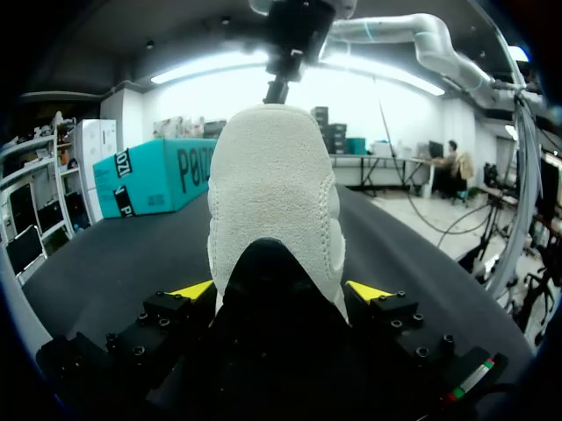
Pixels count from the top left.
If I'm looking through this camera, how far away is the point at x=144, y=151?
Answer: Depth: 29.2 centimeters.
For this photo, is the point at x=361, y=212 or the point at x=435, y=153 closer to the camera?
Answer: The point at x=361, y=212, it seems.
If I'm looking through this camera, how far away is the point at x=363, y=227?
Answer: Its depth is about 23.3 centimeters.
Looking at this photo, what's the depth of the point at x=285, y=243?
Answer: It's 7.4 centimeters away.
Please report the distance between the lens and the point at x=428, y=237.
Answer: The depth is 160.0 centimeters.
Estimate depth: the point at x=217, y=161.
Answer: Its depth is about 7.9 centimeters.
